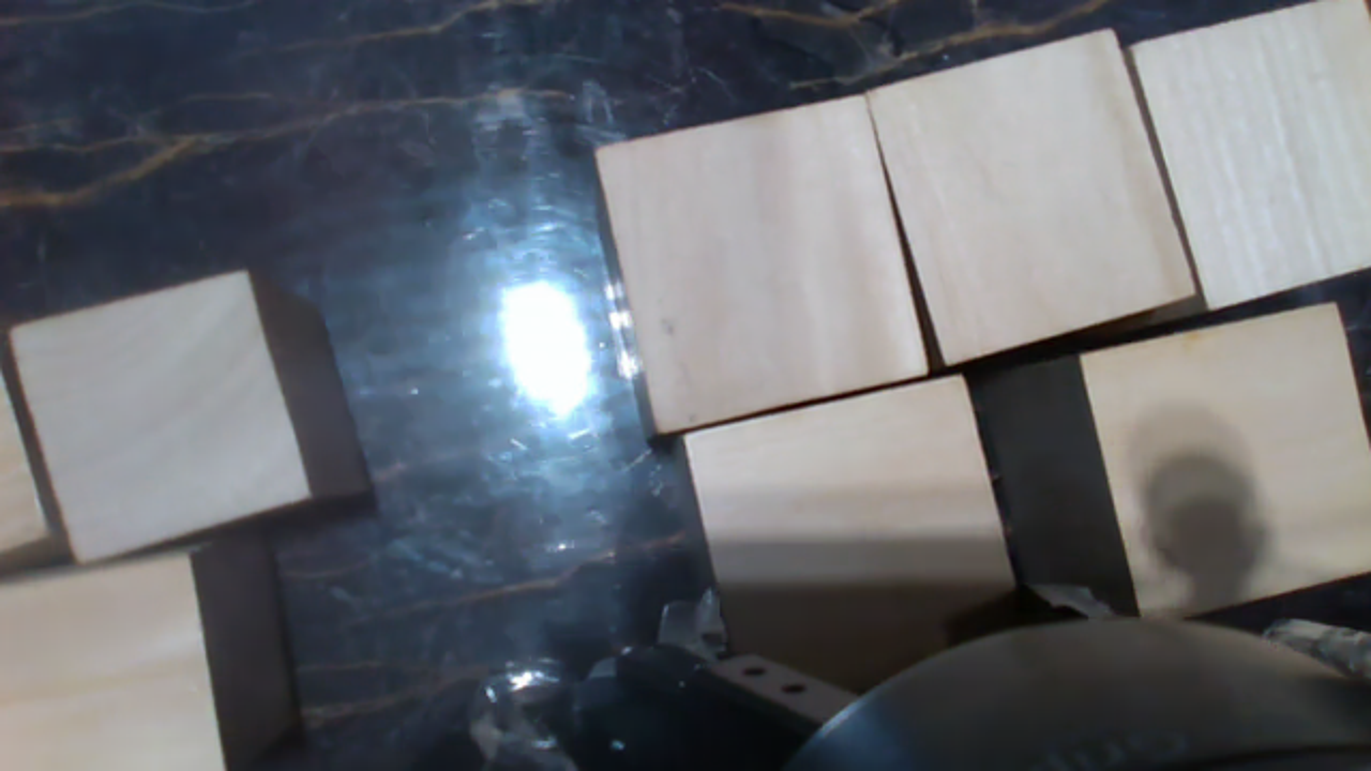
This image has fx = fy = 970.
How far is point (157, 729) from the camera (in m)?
0.192
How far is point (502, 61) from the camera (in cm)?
25.6
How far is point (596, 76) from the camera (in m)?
0.258
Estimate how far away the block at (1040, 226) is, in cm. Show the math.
Physical span ≈ 6.0 cm
Edge pixels: (993, 58), (1069, 330)
Span in the image = sqrt((1069 - 993)^2 + (330 - 58)^2) = 282 px
Depth = focal length * physical span / span in the image = 970 * 6.0 / 282 = 20.6 cm
